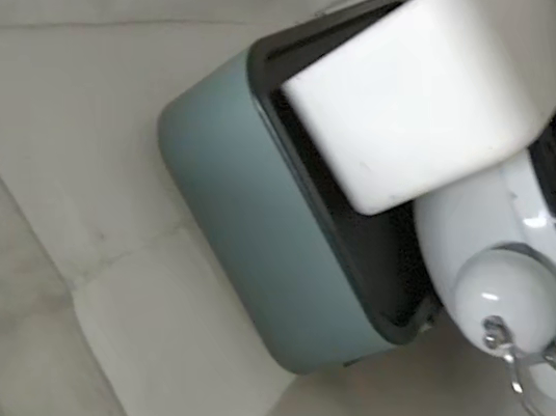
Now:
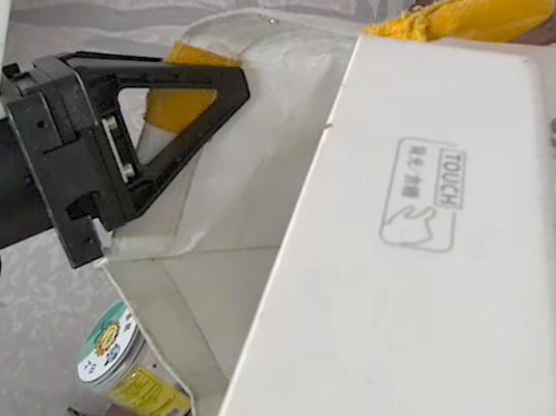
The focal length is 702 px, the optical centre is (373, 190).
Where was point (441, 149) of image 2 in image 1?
moved
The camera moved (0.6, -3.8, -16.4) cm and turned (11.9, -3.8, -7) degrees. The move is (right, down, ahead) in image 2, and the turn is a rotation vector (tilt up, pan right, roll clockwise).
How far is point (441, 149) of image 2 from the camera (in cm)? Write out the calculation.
Same point in image 1: it moved, so can't triangulate
Depth ~ 12.6 cm
